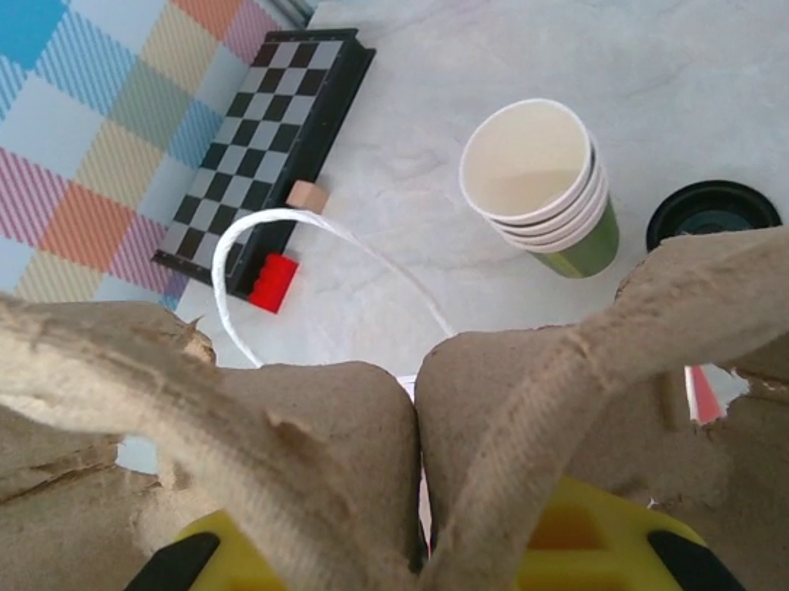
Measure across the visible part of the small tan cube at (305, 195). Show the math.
Actual span ≈ 4.3 cm
Edge pixels: (290, 191), (327, 201)
Span in pixels = √((327 − 290)² + (201 − 191)²) = 38 px
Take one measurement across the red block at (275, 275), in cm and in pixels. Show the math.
Actual span ≈ 6.5 cm
Edge pixels: (261, 308), (285, 256)
Span in pixels = √((285 − 261)² + (308 − 256)²) = 57 px
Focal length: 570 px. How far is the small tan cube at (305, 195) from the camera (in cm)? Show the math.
Depth = focal length × actual span ÷ span in pixels = 570 × 4.3 ÷ 38 = 64.5 cm
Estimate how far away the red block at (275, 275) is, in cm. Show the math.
Depth = focal length × actual span ÷ span in pixels = 570 × 6.5 ÷ 57 = 65.0 cm
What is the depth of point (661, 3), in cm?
54.4
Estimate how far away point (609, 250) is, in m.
0.446
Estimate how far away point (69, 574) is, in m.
0.102
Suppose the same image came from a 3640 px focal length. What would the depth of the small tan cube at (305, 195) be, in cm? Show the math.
Depth = focal length × actual span ÷ span in pixels = 3640 × 4.3 ÷ 38 = 411.9 cm
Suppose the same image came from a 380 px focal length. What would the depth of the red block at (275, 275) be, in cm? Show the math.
Depth = focal length × actual span ÷ span in pixels = 380 × 6.5 ÷ 57 = 43.3 cm
